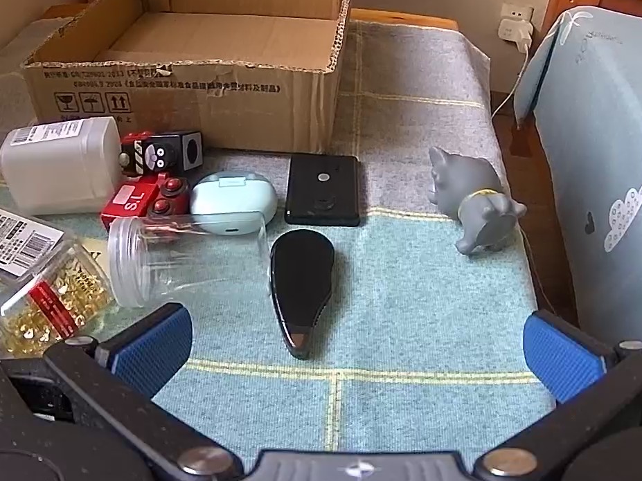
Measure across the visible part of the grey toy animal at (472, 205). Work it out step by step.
True span ≈ 8.2 cm
Edge pixels: (428, 151), (503, 242)
Apparent span = √((503 - 428)² + (242 - 151)²) = 118 px
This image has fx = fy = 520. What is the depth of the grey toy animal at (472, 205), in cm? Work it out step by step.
Depth = focal length × true span / apparent span = 520 × 8.2 / 118 = 36.1 cm
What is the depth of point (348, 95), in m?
0.470
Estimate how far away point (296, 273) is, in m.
0.303
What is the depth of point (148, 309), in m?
0.284
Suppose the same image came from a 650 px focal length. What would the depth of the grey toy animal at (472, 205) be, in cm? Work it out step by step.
Depth = focal length × true span / apparent span = 650 × 8.2 / 118 = 45.2 cm
